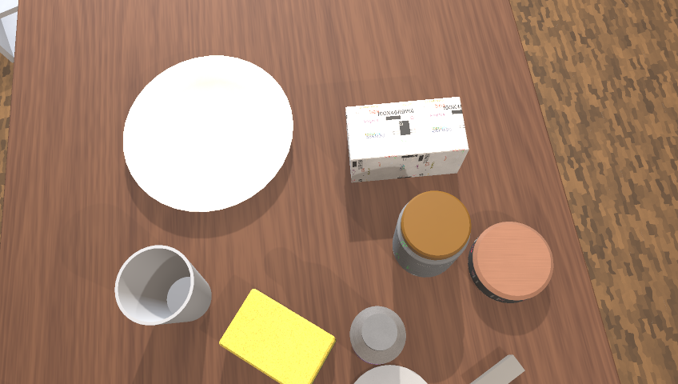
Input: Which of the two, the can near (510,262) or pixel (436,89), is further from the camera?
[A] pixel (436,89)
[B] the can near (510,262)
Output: A
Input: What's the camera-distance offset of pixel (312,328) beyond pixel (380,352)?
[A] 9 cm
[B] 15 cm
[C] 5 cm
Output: A
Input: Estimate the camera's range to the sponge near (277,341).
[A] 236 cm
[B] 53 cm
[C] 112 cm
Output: B
